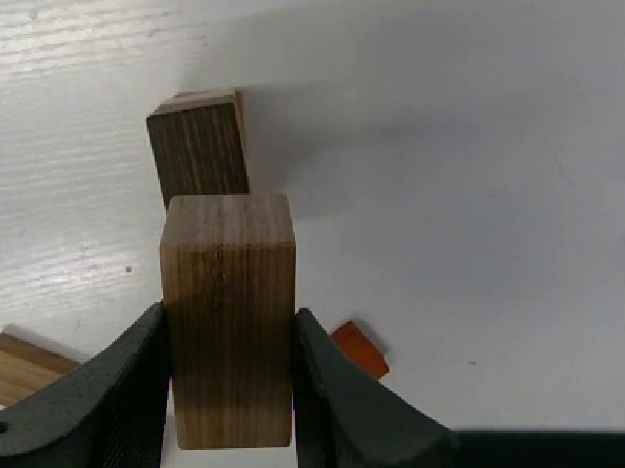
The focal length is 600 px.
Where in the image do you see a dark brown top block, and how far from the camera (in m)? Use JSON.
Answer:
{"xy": [200, 146], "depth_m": 0.200}

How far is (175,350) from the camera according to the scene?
14.1 cm

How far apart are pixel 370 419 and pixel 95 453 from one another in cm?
3.7

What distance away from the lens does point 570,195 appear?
0.303 metres

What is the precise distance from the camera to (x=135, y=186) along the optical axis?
0.275m

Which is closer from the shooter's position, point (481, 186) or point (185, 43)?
point (185, 43)

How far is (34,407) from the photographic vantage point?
0.081 meters

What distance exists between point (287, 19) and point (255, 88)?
3.2cm

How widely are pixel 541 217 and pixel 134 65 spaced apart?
20.6 cm

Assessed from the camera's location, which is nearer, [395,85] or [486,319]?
[395,85]

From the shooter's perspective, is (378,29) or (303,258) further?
(303,258)

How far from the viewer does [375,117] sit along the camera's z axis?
28.0 centimetres

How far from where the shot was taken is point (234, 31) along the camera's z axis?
0.260m

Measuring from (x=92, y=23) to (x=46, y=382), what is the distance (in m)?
0.171

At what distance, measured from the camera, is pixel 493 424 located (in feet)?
1.110

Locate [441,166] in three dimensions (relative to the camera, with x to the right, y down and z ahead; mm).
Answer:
(60, -32, 290)

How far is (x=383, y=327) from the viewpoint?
0.312 metres

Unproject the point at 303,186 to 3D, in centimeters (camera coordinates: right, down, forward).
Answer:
(-0.5, -2.2, 28.5)
